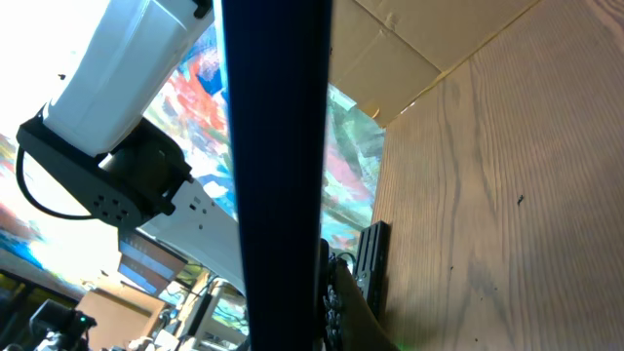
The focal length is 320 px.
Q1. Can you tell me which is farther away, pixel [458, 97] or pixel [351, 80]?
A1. pixel [351, 80]

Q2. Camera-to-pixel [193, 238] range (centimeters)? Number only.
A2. 36.2

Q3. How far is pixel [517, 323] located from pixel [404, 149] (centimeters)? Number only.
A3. 45.2

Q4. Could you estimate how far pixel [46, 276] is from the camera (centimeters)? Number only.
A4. 386.4

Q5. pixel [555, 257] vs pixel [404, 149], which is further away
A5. pixel [404, 149]

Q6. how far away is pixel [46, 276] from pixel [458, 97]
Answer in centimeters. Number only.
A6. 500.1

